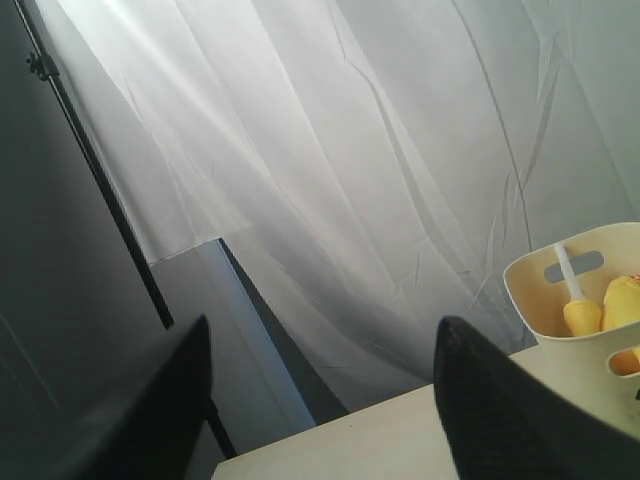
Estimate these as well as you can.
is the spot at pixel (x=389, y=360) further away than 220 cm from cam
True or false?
false
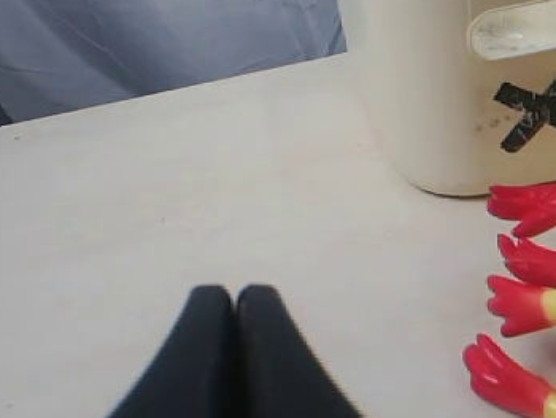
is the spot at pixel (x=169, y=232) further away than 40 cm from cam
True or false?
true
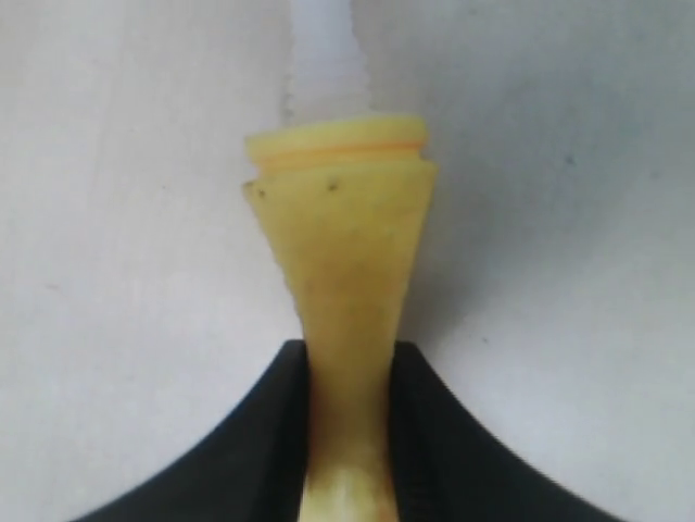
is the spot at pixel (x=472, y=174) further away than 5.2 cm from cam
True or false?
true
